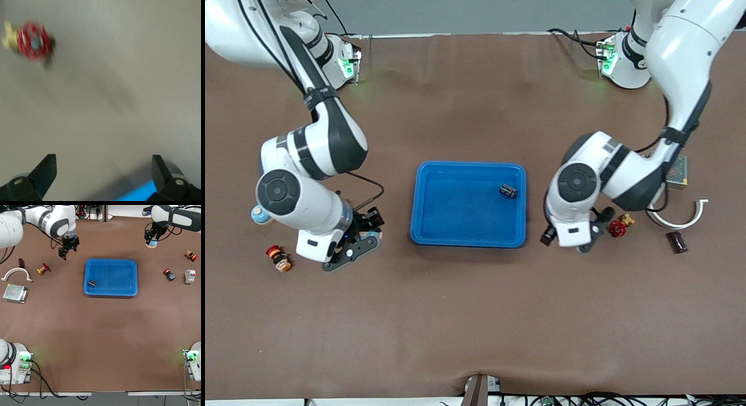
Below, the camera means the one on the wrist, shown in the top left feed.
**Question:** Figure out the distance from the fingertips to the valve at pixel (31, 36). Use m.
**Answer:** Approximately 0.197 m.

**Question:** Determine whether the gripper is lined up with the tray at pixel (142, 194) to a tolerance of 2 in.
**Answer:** no

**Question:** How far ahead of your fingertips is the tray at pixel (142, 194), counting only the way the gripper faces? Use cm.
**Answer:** 6.3 cm along the approach axis.

